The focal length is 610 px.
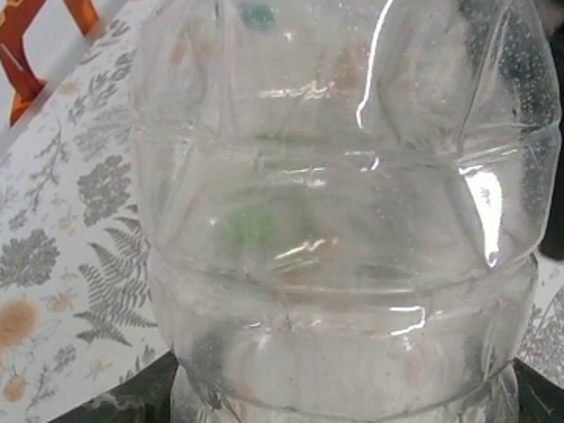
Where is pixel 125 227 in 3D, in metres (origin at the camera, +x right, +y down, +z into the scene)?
(-0.133, 0.015, 0.543)

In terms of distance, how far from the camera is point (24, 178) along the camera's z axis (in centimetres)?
60.2

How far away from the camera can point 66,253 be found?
1.776 ft

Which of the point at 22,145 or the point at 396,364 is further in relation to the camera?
the point at 22,145

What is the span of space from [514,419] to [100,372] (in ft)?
1.377

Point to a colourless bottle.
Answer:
(347, 206)

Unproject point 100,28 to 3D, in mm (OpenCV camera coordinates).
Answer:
(-200, -202, 724)

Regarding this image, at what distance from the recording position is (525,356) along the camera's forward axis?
40.1cm

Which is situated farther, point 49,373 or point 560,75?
point 49,373

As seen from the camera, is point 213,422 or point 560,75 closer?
point 213,422

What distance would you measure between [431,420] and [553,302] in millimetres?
365

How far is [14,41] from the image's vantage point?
661mm

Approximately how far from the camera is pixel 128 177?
1.881 feet

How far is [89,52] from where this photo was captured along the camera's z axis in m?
0.681

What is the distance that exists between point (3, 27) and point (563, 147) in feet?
1.930

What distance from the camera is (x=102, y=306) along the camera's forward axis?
1.652 feet

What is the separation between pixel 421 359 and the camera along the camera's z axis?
9.2cm

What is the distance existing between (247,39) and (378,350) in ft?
0.167
